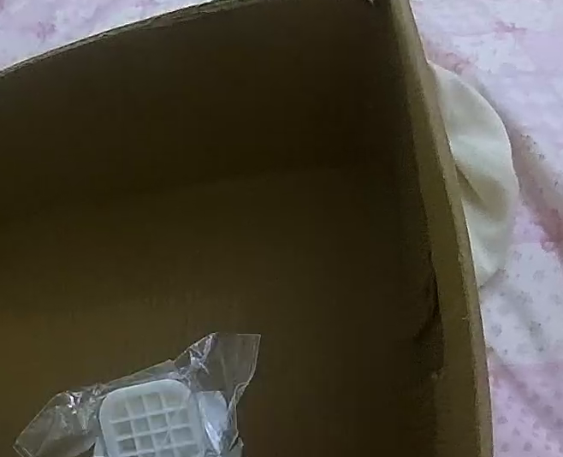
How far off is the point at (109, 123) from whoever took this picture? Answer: 18.9 centimetres.
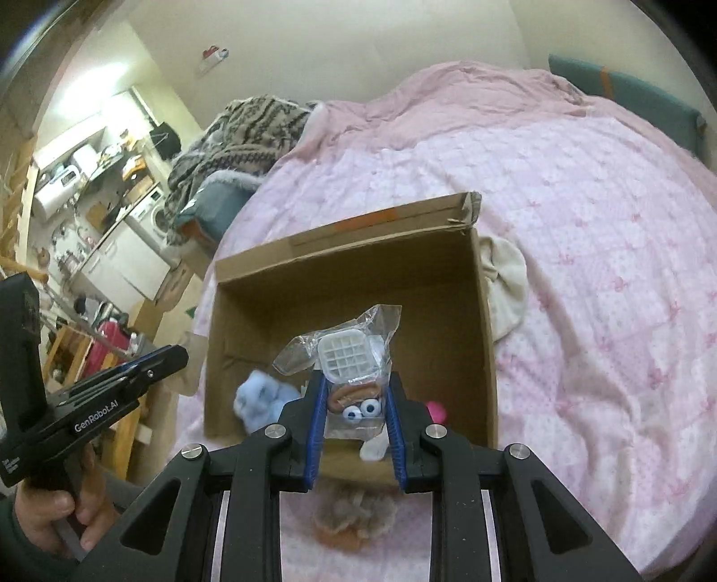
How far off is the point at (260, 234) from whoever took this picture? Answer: 57.8 centimetres.
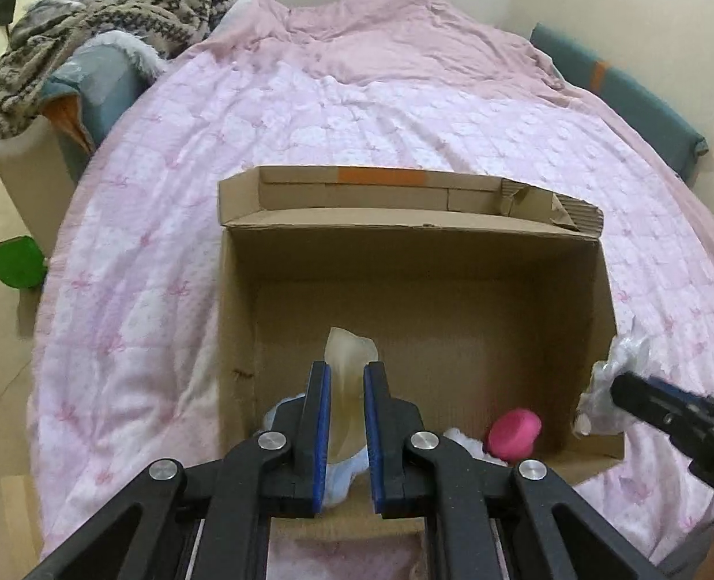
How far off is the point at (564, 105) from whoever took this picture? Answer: 86.6 centimetres.
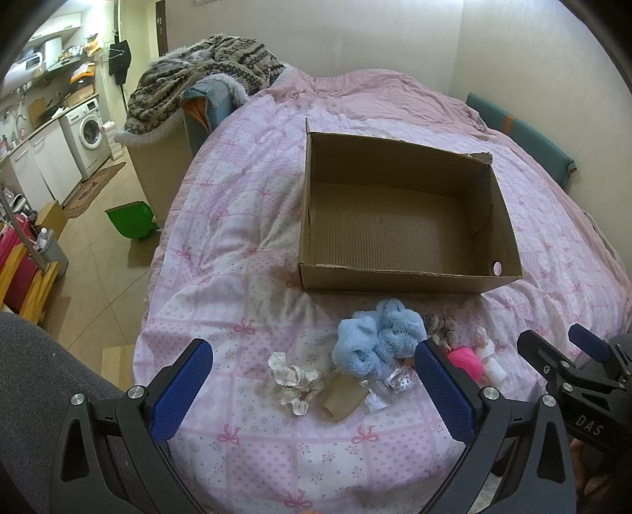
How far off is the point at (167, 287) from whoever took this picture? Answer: 30.1 centimetres.
